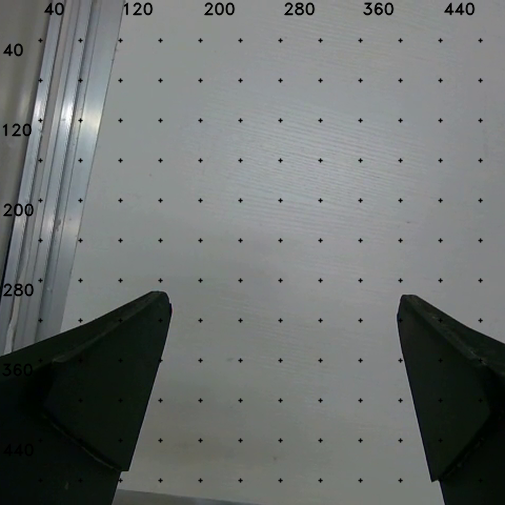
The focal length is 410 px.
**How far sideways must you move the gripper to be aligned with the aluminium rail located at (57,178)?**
left 21.2cm

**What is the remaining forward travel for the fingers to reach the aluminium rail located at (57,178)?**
20.6cm

